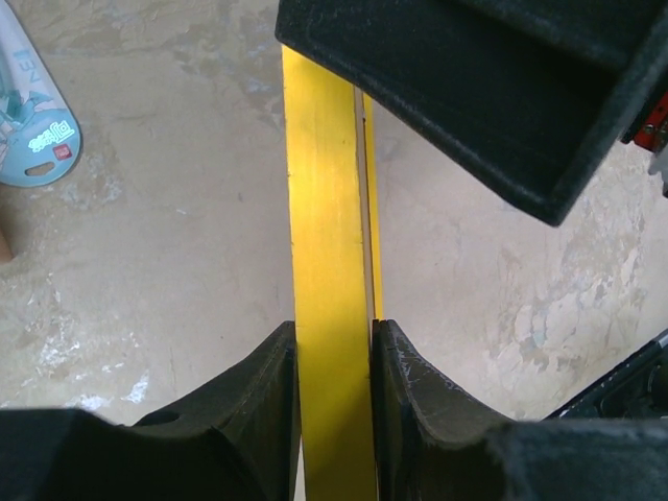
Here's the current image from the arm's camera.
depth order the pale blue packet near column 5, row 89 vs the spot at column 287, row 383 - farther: The pale blue packet near column 5, row 89.
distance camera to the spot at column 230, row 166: 42.4 cm.
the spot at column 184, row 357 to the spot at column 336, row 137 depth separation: 28.7 cm.
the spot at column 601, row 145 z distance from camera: 6.0 cm.
